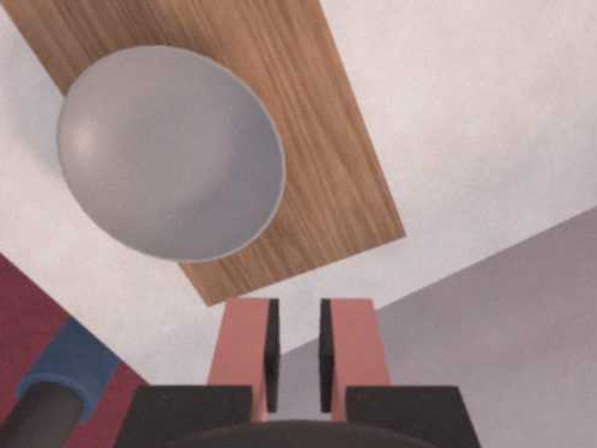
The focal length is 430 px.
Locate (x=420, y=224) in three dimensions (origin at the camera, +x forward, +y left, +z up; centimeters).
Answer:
(41.7, -11.9, 0.0)

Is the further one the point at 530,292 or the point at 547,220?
the point at 530,292

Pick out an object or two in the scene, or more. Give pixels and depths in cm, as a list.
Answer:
- bowl (171, 153): 38.3 cm

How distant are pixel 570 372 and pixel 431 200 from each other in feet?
0.811

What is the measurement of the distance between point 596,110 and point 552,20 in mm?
89

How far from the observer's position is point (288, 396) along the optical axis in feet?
2.193

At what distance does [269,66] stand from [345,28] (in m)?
0.067

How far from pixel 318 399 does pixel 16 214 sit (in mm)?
451

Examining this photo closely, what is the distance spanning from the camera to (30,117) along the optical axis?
379 mm

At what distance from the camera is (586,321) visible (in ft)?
1.586

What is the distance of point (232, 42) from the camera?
0.343 meters

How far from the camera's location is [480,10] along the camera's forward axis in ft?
1.083

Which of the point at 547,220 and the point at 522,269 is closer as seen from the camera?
the point at 547,220

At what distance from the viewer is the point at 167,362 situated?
0.511 m

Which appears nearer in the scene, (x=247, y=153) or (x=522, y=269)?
(x=247, y=153)

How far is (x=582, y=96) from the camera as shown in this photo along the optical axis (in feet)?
1.172

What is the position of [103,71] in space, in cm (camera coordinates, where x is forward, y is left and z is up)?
(32.8, 14.6, 11.4)

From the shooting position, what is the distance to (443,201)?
405 mm
